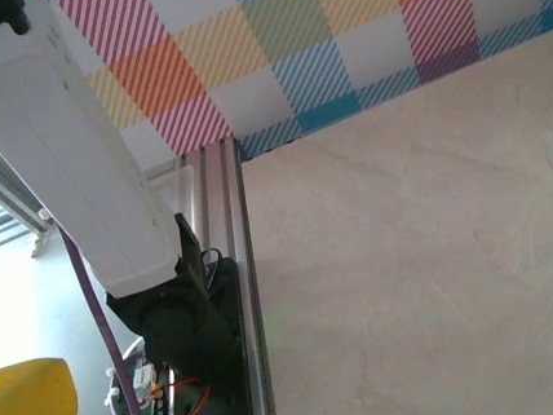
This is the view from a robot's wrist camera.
What distance separates the surface at x=500, y=32 from the camera? Answer in meters. Format: JSON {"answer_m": 0.642}
What's the as-the-crow-flies distance from the surface at x=430, y=220 to the surface at x=315, y=356? Answer in meters. Format: JSON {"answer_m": 0.166}
What's the distance from my viewpoint to the surface at x=538, y=195? Answer in meters. Format: JSON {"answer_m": 0.445}
In this picture, how far from the camera is the surface at x=357, y=202? Answer in meters. Format: JSON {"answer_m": 0.532}
Which one is less deep in the scene, the surface at x=284, y=407 or the surface at x=322, y=225? Format: JSON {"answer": "surface at x=284, y=407"}
